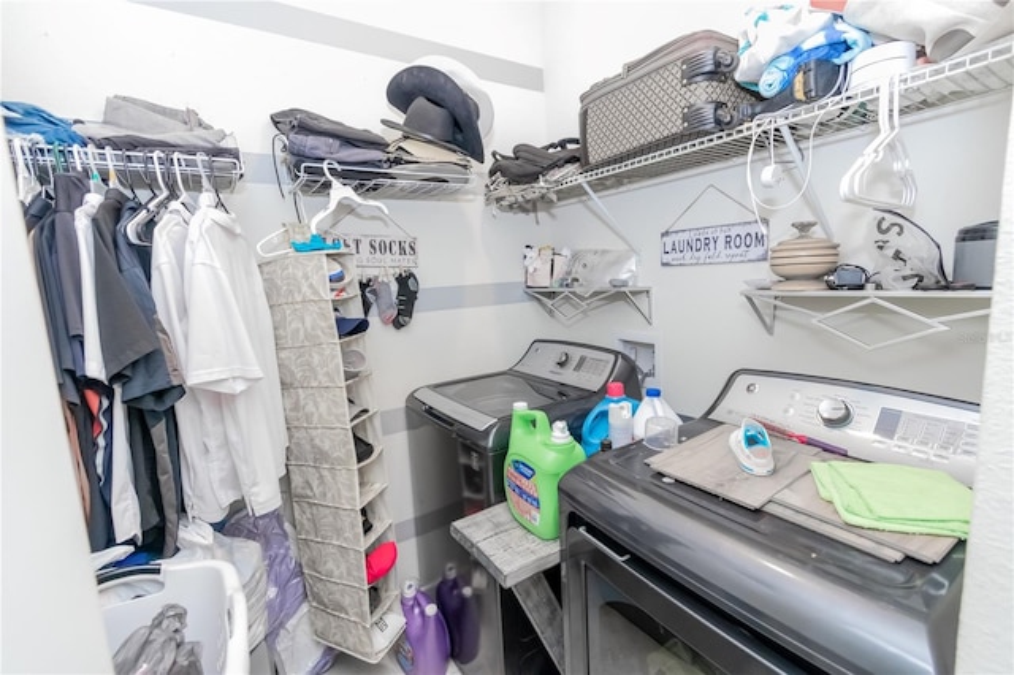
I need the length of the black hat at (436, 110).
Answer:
~0.39 metres
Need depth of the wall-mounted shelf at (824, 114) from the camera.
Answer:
~1.12 metres
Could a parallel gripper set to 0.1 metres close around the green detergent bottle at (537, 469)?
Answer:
No
